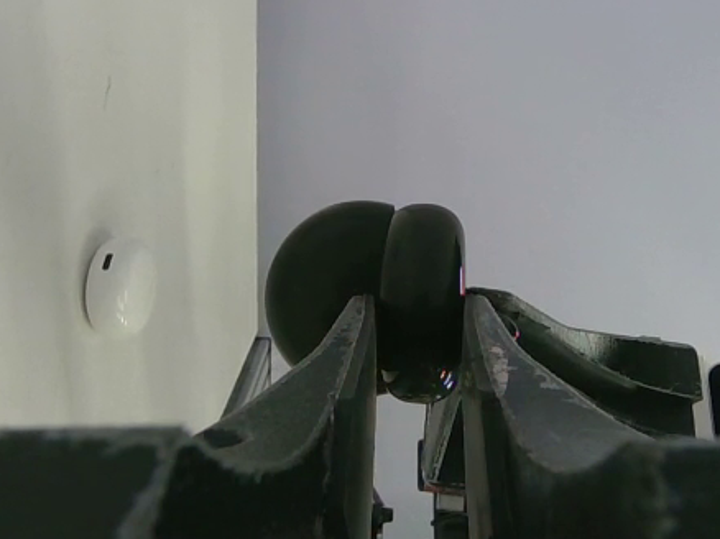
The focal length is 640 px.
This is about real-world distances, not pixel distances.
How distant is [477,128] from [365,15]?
7.06 inches

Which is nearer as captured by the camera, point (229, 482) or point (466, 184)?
point (229, 482)

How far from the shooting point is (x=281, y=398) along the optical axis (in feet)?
0.297

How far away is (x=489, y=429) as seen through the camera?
76mm

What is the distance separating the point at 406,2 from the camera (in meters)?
0.687

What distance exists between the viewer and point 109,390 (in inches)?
13.50

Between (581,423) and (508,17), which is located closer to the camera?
(581,423)

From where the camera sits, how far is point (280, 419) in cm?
8.3

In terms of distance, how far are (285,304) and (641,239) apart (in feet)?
2.328

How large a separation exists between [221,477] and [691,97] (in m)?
0.804

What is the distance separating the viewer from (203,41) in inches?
18.19

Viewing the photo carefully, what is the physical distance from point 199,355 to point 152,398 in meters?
0.107

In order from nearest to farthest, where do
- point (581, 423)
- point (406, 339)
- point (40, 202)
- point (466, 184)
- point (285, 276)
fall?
point (581, 423)
point (406, 339)
point (285, 276)
point (40, 202)
point (466, 184)

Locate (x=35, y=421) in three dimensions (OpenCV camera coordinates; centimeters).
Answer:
(-12.6, 5.9, 27.0)

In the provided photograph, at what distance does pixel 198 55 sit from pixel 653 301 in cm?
62.9

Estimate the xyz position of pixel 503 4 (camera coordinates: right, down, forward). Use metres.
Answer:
(0.159, -0.295, 0.680)

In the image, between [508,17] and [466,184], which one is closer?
[508,17]

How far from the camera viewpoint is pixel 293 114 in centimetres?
73.7

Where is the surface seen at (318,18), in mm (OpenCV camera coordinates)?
(-46, -277, 698)

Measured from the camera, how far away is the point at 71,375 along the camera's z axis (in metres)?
0.299

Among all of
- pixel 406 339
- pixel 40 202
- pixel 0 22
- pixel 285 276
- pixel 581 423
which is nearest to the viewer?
pixel 581 423

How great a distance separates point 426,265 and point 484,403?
0.173 ft

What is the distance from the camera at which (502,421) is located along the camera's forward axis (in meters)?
0.080
